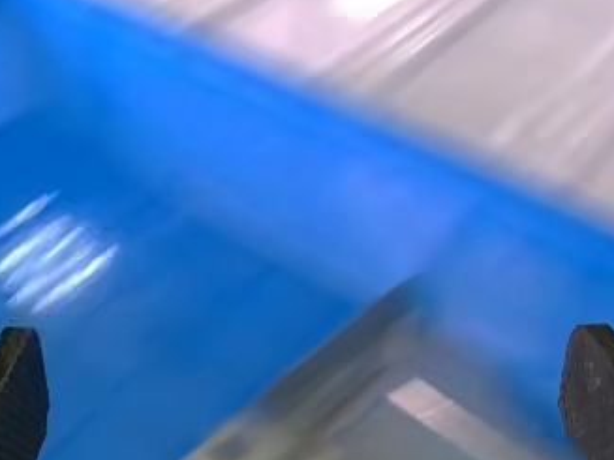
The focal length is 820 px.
Give me the depth of pixel (x=410, y=83).
(A) 295 millimeters
(B) 484 millimeters
Answer:
B
Is it pixel (x=184, y=254) or pixel (x=579, y=109) that's closer to the camera?
(A) pixel (x=579, y=109)
(B) pixel (x=184, y=254)
Answer:
B
distance from camera to pixel (x=10, y=442)?
(A) 128 millimeters
(B) 89 millimeters
Answer:
A
In this picture, how far from the camera is pixel (x=231, y=395)?
(A) 579 millimeters
(B) 1095 millimeters
(C) 306 millimeters
Answer:
C
Report the point-to-point distance between pixel (x=579, y=109) and pixel (x=10, y=442).
(A) 387 millimeters
(B) 150 millimeters
(C) 241 millimeters
Answer:
A
how far is it pixel (x=410, y=83) to pixel (x=231, y=395)
(A) 246 millimeters
(B) 116 millimeters
Answer:
A
